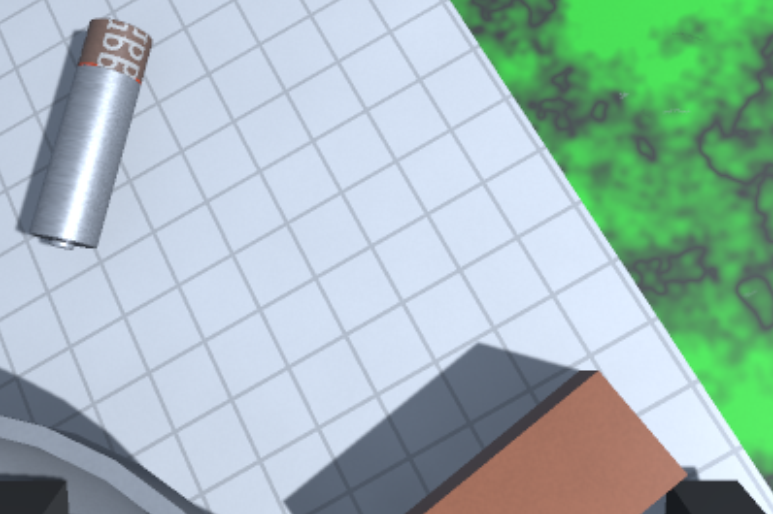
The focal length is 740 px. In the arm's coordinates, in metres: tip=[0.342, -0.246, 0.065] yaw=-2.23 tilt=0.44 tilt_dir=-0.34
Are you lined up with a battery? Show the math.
Battery: at (92, 134)
Spot straight below the gripper: (378, 490)
Offset right in the image ≈ -0.061 m
Offset up in the image ≈ 0.072 m
Image right, in the arm's axes = (cos(yaw), sin(yaw)) = (cos(-2.23), sin(-2.23)) = (-0.612, -0.790)
Image up, in the arm's axes = (-sin(yaw), cos(yaw)) = (0.790, -0.612)
Move = offset right · image right + offset up · image up = -0.061 · (-0.612, -0.790) + 0.072 · (0.790, -0.612) = (0.094, 0.004) m
New position = tip + move = (0.342, -0.246) + (0.094, 0.004) = (0.436, -0.242) m
Distance to move = √(0.094² + 0.004²) = 0.094 m
Lined up (within 0.02 m)? 0.094 ≥ 0.02, so no
